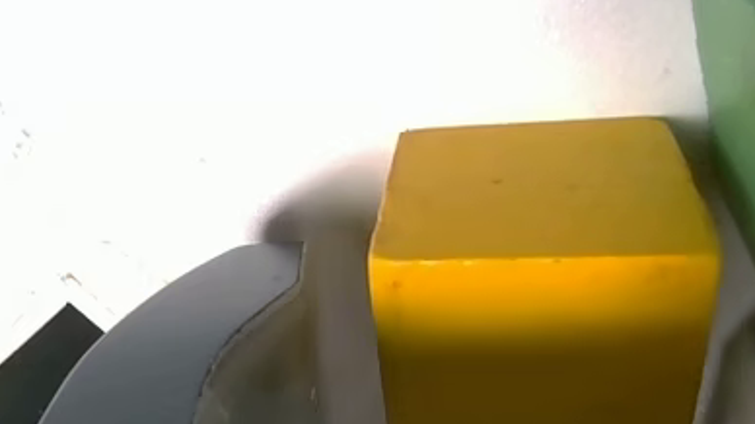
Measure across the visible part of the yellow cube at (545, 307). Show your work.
True size ~ 3.9 cm
Endpoints: (374, 307), (713, 307)
Size in the image = 713 - 374 = 339 px
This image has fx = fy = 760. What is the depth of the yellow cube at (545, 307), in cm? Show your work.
Distance from the camera = focal length * true size / size in the image = 760 * 3.9 / 339 = 8.7 cm
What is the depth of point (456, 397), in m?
0.10
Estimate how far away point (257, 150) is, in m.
0.13
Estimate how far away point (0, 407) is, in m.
0.19
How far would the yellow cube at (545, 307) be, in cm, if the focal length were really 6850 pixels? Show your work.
Distance from the camera = focal length * true size / size in the image = 6850 * 3.9 / 339 = 78.8 cm
